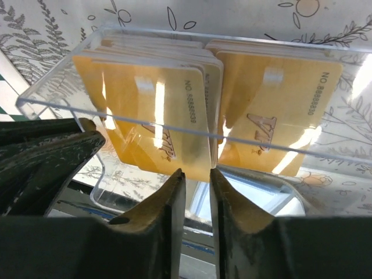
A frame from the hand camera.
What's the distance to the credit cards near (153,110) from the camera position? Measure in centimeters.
12.6 cm
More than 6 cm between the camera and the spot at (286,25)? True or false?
True
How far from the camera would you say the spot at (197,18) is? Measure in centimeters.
11.7 cm
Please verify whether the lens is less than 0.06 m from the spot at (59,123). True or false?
False
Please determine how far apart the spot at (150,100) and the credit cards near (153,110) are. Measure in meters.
0.006 m
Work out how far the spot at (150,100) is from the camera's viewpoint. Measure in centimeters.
12.2 cm
